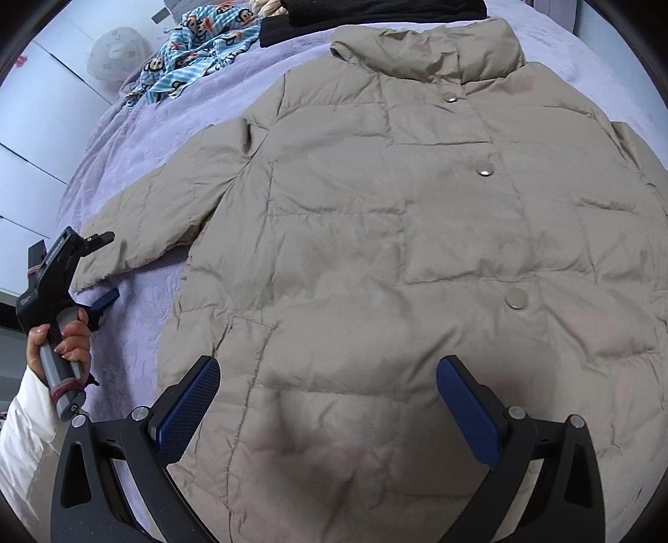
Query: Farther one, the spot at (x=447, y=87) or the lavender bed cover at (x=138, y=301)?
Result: Farther: the lavender bed cover at (x=138, y=301)
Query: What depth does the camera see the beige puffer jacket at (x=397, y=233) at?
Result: I'd estimate 0.155 m.
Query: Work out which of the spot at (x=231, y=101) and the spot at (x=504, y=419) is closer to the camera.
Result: The spot at (x=504, y=419) is closer.
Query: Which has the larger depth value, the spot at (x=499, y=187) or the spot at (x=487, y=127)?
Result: The farther one is the spot at (x=487, y=127).
